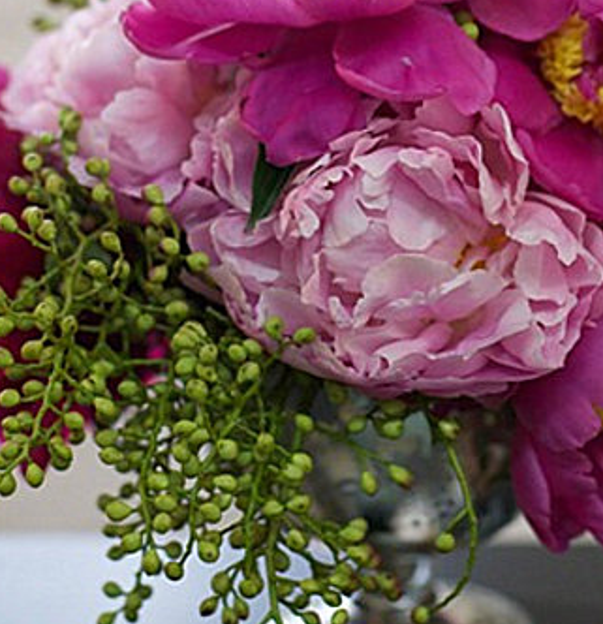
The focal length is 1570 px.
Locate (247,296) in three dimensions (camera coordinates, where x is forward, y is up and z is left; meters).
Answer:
(0.56, 0.01, 0.02)

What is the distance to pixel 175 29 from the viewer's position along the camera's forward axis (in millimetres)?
563

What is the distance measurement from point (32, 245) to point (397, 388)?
144mm

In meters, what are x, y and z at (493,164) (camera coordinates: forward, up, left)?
(0.55, 0.05, -0.07)

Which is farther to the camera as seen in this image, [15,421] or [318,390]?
[318,390]

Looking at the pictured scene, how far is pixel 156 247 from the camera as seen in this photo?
572mm

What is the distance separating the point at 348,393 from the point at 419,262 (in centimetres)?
9

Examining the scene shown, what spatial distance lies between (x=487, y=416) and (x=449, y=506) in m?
0.06

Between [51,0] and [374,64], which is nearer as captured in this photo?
[374,64]

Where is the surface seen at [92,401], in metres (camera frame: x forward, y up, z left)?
(0.54, -0.03, 0.07)

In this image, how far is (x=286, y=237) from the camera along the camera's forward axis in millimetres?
542

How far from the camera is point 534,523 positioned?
1.99ft

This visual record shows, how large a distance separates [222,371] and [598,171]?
155 millimetres

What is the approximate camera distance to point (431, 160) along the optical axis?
0.52 metres

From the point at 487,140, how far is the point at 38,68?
0.19 metres

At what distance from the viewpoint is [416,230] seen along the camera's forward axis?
0.52 metres

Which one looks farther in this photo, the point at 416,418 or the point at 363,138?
the point at 416,418

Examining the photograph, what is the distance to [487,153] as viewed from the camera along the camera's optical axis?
55 centimetres

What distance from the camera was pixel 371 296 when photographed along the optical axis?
0.52 m

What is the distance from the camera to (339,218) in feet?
1.74

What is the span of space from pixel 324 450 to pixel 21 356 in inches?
5.4
